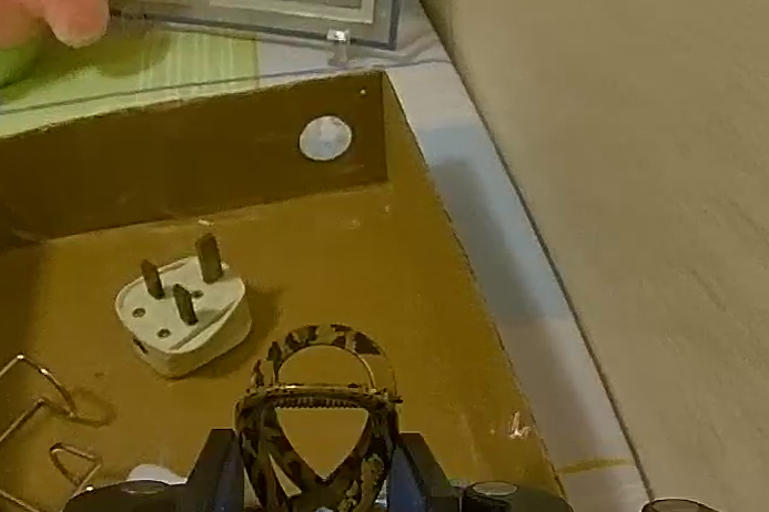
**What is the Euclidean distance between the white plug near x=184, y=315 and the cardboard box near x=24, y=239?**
Roughly 12.2 cm.

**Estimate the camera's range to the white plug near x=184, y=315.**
Its depth is about 32.3 cm.

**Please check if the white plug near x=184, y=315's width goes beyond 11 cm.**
No.

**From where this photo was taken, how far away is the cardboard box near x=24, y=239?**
That's 39.6 cm.

